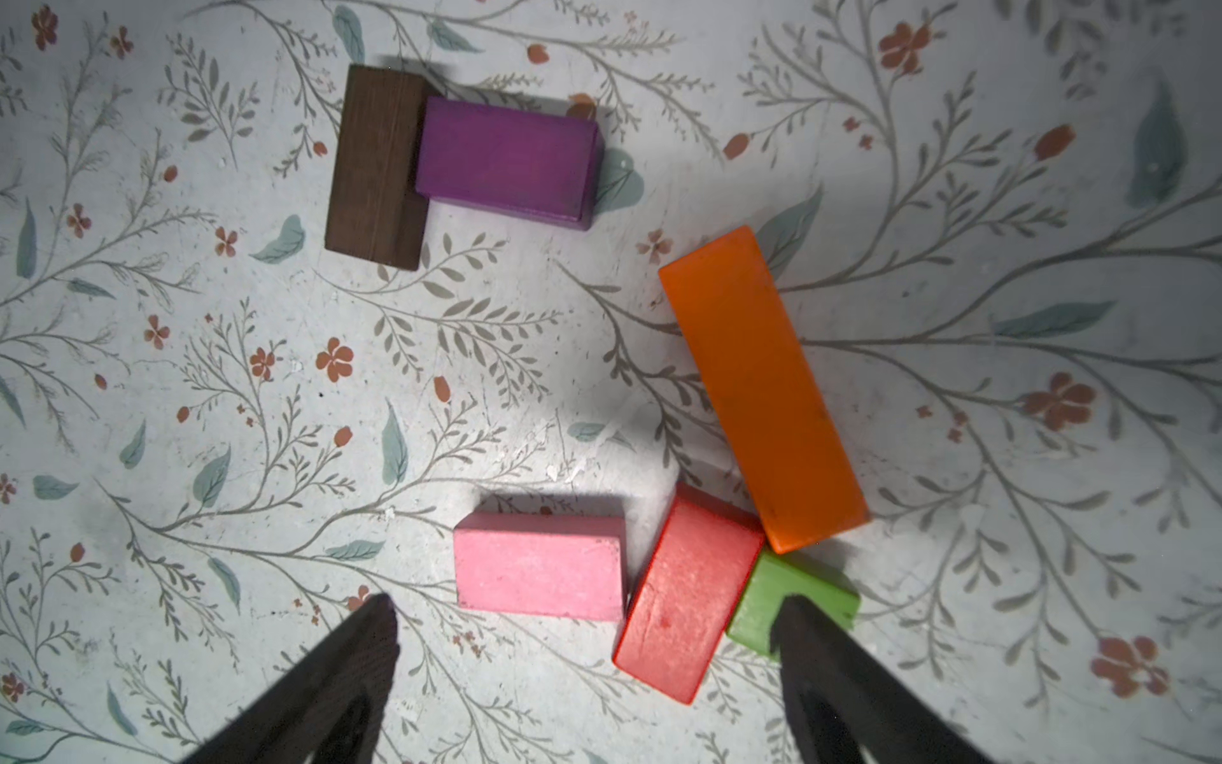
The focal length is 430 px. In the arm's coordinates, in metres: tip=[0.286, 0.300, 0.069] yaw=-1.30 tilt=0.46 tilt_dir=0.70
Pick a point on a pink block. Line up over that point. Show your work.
Pink block: pixel (532, 563)
Where the gripper would land: (626, 527)
Offset right in the image ≈ -0.031 m
Offset up in the image ≈ -0.012 m
Image right, in the arm's axes = (cos(yaw), sin(yaw)) = (cos(-1.30), sin(-1.30)) = (0.267, -0.964)
Image up, in the arm's axes = (-sin(yaw), cos(yaw)) = (0.964, 0.267)
Move = offset right × image right + offset up × image up = -0.031 × (0.267, -0.964) + (-0.012) × (0.964, 0.267) = (-0.020, 0.027) m
Goal = tip + move = (0.286, 0.300) + (-0.020, 0.027) = (0.266, 0.327) m
Length of the move = √((-0.020)² + 0.027²) = 0.034 m
Lined up to begin with (within 0.02 m)? 0.034 ≥ 0.02, so no
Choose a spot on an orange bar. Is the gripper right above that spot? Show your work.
Orange bar: pixel (719, 284)
Where the gripper would land: (626, 527)
Offset right in the image ≈ 0.028 m
Offset up in the image ≈ 0.074 m
Image right, in the arm's axes = (cos(yaw), sin(yaw)) = (cos(-1.30), sin(-1.30)) = (0.267, -0.964)
Image up, in the arm's axes = (-sin(yaw), cos(yaw)) = (0.964, 0.267)
Move = offset right × image right + offset up × image up = 0.028 × (0.267, -0.964) + 0.074 × (0.964, 0.267) = (0.079, -0.007) m
Goal = tip + move = (0.286, 0.300) + (0.079, -0.007) = (0.365, 0.293) m
Length of the move = √(0.079² + (-0.007)²) = 0.079 m
Lined up (within 0.02 m)? 0.079 ≥ 0.02, so no
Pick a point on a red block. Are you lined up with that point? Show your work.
Red block: pixel (710, 542)
Where the gripper would land: (626, 527)
Offset right in the image ≈ 0.027 m
Offset up in the image ≈ 0.000 m
Image right, in the arm's axes = (cos(yaw), sin(yaw)) = (cos(-1.30), sin(-1.30)) = (0.267, -0.964)
Image up, in the arm's axes = (-sin(yaw), cos(yaw)) = (0.964, 0.267)
Move = offset right × image right + offset up × image up = 0.027 × (0.267, -0.964) + 0.000 × (0.964, 0.267) = (0.007, -0.026) m
Goal = tip + move = (0.286, 0.300) + (0.007, -0.026) = (0.293, 0.274) m
Length of the move = √(0.007² + (-0.026)²) = 0.027 m
Lined up (within 0.02 m)? 0.027 ≥ 0.02, so no
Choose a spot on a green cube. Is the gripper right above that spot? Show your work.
Green cube: pixel (778, 579)
Where the gripper would land: (626, 527)
Offset right in the image ≈ 0.047 m
Offset up in the image ≈ -0.009 m
Image right, in the arm's axes = (cos(yaw), sin(yaw)) = (cos(-1.30), sin(-1.30)) = (0.267, -0.964)
Image up, in the arm's axes = (-sin(yaw), cos(yaw)) = (0.964, 0.267)
Move = offset right × image right + offset up × image up = 0.047 × (0.267, -0.964) + (-0.009) × (0.964, 0.267) = (0.004, -0.048) m
Goal = tip + move = (0.286, 0.300) + (0.004, -0.048) = (0.290, 0.252) m
Length of the move = √(0.004² + (-0.048)²) = 0.048 m
Lined up (within 0.02 m)? 0.048 ≥ 0.02, so no
